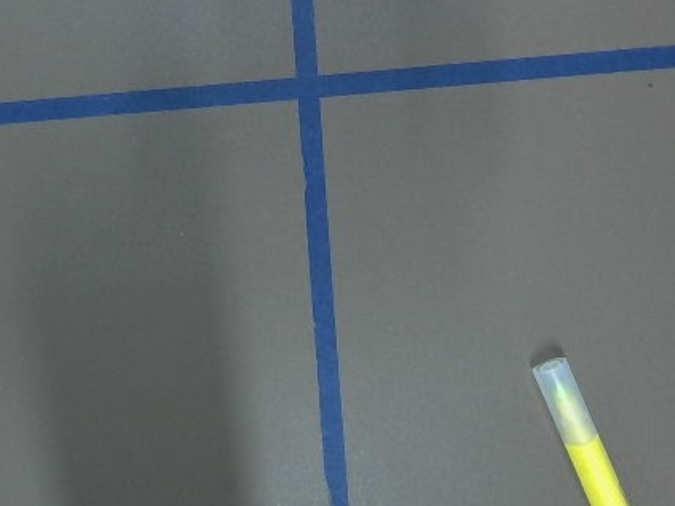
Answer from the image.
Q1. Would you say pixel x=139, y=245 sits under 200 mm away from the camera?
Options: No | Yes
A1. No

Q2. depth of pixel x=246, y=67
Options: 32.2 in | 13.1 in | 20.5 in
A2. 13.1 in

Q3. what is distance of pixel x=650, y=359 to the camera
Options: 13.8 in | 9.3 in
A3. 13.8 in

